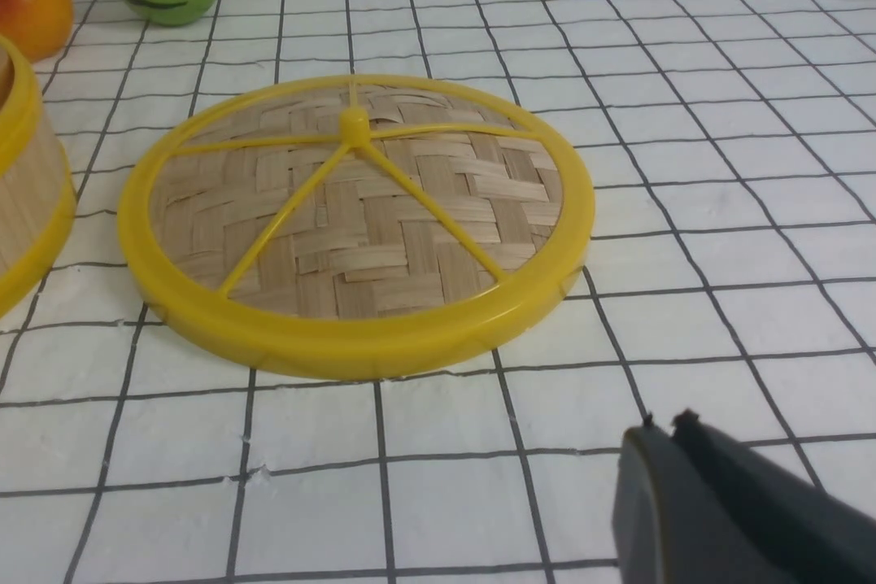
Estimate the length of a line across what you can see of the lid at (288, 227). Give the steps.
Physical span: about 21.5 cm
Opposite edges: (116, 227), (592, 227)
Span in pixels = 592 - 116 = 476 px
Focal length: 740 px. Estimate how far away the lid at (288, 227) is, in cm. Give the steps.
Depth = focal length * physical span / span in pixels = 740 * 21.5 / 476 = 33.4 cm
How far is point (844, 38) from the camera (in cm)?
49.3
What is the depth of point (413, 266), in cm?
30.0
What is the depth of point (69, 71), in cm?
49.8
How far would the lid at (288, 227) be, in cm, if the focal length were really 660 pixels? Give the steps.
Depth = focal length * physical span / span in pixels = 660 * 21.5 / 476 = 29.8 cm
